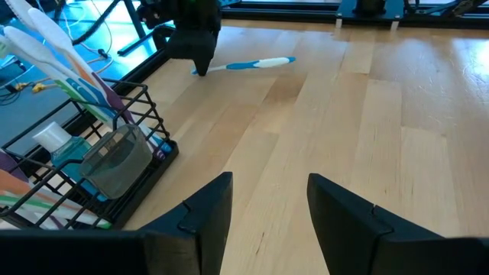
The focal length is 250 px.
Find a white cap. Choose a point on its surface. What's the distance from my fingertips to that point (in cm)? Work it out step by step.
Where the fingertips would meet: at (269, 183), depth ≈ 11.0 cm
White cap: at (53, 137), depth ≈ 22.7 cm
Ahead = object depth − fingertip depth = 22.7 − 11.0 = 11.7 cm
Right of the fingertips ≈ -18.9 cm
Down from the fingertips ≈ -2.2 cm
Total distance = √(ahead² + right² + down²) = √(11.7² + (-18.9)² + (-2.2)²) = 22.3 cm
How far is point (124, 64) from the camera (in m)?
2.52
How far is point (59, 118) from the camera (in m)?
0.41
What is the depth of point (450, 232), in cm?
21.7
